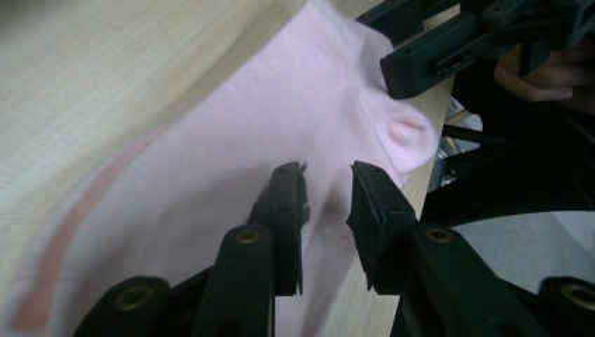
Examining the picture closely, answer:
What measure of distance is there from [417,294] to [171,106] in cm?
9.3

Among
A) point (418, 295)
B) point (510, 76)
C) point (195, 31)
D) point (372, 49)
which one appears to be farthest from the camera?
point (510, 76)

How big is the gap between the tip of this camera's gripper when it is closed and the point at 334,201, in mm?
6

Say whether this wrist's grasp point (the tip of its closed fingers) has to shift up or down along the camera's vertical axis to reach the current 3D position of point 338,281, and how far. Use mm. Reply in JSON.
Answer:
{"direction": "down", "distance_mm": 39}

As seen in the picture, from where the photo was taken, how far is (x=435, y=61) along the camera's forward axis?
0.413ft

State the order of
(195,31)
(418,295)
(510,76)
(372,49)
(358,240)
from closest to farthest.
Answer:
1. (418,295)
2. (358,240)
3. (195,31)
4. (372,49)
5. (510,76)

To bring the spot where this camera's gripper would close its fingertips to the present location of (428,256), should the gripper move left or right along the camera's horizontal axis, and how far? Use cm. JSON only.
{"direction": "right", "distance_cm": 1.7}

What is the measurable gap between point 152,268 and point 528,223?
175.4cm

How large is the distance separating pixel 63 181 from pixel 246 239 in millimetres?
57

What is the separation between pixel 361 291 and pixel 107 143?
0.11 meters

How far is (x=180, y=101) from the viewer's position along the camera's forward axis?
0.11 metres

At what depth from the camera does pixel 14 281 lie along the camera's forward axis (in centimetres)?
7.3

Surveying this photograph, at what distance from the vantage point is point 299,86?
0.426ft

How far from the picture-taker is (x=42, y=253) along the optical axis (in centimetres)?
7.7

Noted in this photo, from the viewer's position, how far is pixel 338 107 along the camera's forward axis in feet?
0.43

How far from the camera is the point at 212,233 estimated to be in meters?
0.10

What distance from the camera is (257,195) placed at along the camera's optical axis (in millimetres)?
97

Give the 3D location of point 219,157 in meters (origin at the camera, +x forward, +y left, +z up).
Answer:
(0.108, 0.028, 0.004)

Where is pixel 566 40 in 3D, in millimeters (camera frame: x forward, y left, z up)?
(119, -105, 51)

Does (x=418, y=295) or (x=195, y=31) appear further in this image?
(x=195, y=31)

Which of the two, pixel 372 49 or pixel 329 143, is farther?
pixel 372 49

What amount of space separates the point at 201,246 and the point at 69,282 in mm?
34

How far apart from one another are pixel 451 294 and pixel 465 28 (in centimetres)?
11.3

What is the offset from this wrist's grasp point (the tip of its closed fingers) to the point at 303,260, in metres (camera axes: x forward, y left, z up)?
(0.005, 0.007, -0.028)

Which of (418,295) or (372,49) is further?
(372,49)

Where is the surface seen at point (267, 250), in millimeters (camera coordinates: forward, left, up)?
(62, 6, -17)

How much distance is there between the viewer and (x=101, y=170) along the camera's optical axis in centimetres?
8.8
